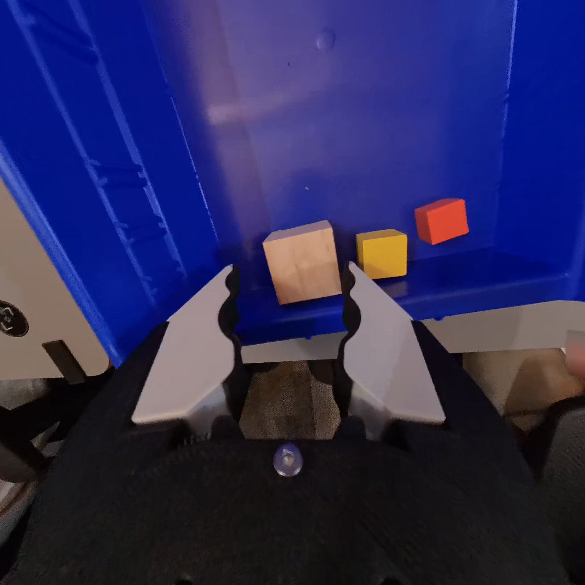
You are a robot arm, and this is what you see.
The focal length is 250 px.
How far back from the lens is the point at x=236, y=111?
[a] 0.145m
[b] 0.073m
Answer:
[a] 0.145m
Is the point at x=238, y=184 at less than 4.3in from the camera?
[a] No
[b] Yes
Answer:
[a] No
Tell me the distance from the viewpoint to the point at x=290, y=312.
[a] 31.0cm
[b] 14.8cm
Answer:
[b] 14.8cm
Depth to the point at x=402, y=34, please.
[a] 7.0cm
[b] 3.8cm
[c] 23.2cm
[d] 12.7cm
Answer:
[d] 12.7cm
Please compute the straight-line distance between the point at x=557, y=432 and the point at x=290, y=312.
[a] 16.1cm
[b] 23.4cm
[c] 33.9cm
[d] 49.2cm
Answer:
[b] 23.4cm
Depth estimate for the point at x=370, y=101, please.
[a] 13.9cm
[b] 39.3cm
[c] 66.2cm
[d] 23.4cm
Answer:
[a] 13.9cm
